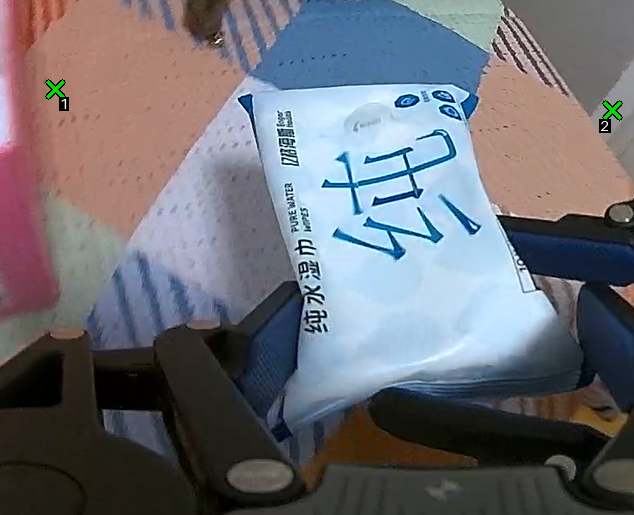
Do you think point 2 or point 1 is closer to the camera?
Point 1
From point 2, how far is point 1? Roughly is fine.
Approx. 950 millimetres
